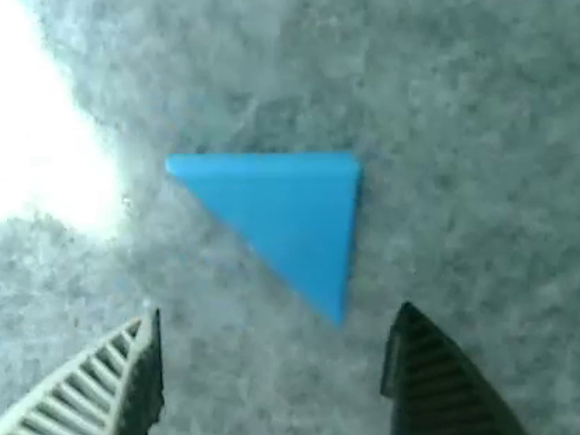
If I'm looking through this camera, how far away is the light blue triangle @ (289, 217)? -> 0.123 m.
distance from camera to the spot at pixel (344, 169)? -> 0.120 m.
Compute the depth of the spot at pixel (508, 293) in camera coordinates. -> 0.136 m.
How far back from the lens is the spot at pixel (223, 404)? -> 0.140 m.
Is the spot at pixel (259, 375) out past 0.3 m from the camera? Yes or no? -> No.
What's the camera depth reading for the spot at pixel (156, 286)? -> 0.135 m.
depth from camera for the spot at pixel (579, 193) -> 0.131 m.
